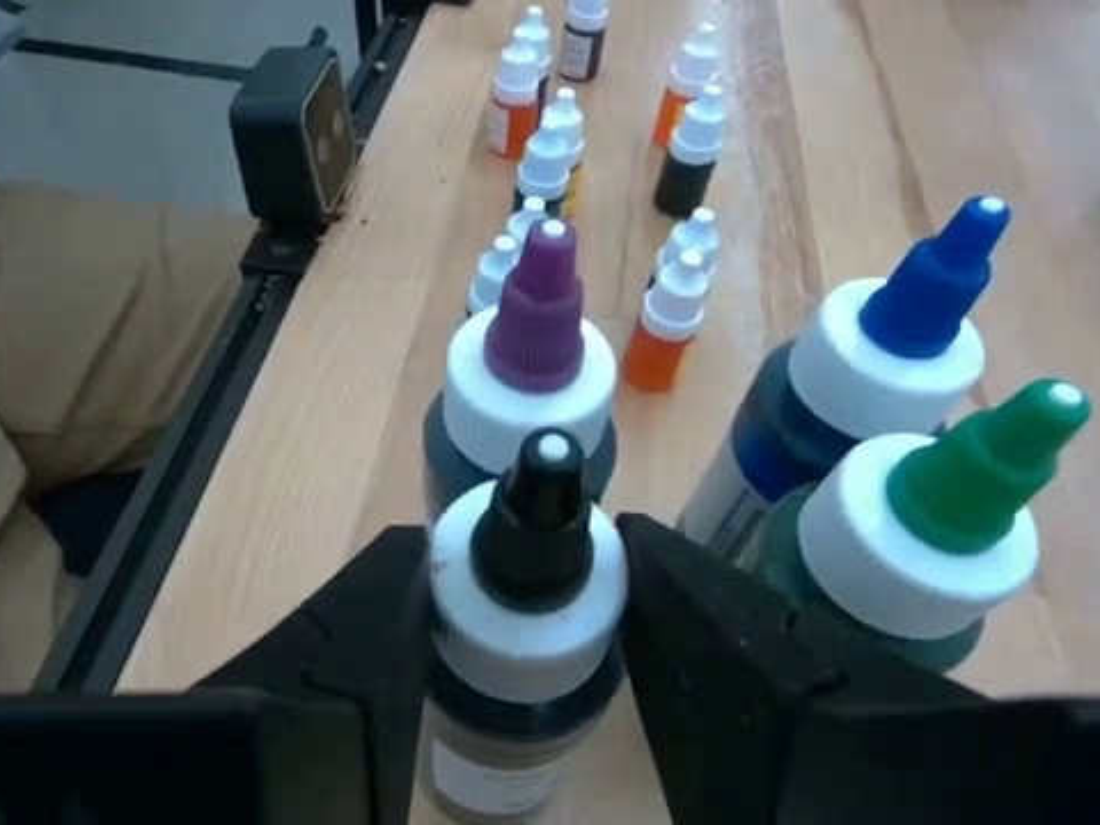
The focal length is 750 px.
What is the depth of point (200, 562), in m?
0.199
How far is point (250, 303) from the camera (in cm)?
25.9
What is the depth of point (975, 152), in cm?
32.6
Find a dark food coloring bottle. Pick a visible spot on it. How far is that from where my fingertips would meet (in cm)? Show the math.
Where the fingertips would meet: at (523, 545), depth ≈ 10.9 cm
Dark food coloring bottle: at (530, 574), depth ≈ 8.7 cm
Ahead = object depth − fingertip depth = 8.7 − 10.9 = -2.2 cm
Right of the fingertips ≈ -0.1 cm
Down from the fingertips ≈ 0.0 cm
Distance = √(ahead² + right² + down²) = √((-2.2)² + (-0.1)² + 0.0²) = 2.2 cm
